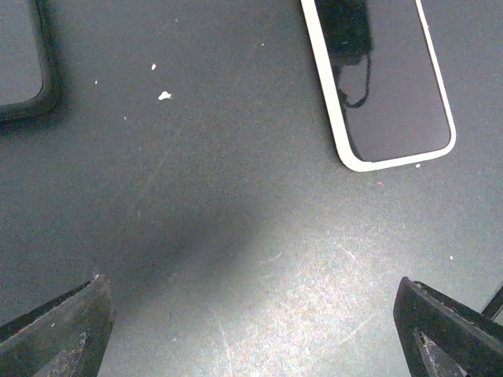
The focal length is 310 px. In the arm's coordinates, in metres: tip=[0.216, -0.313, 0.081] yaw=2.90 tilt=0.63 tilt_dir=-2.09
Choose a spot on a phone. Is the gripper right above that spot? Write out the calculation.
Phone: at (390, 115)
Spot straight below the gripper: (228, 273)
Gap right in the picture: about 0.097 m
Gap up in the picture: about 0.093 m
Picture right, in the arm's axes = (cos(yaw), sin(yaw)) = (cos(2.90), sin(2.90)) = (-0.971, 0.239)
Picture up, in the arm's axes = (-sin(yaw), cos(yaw)) = (-0.239, -0.971)
Move = gap right * picture right + gap up * picture up = 0.097 * (-0.971, 0.239) + 0.093 * (-0.239, -0.971) = (-0.116, -0.067) m
New position = tip + move = (0.216, -0.313) + (-0.116, -0.067) = (0.100, -0.380) m
Distance to move = sqrt((-0.116)^2 + (-0.067)^2) = 0.134 m
Lined up (within 0.02 m)? 0.134 >= 0.02, so no
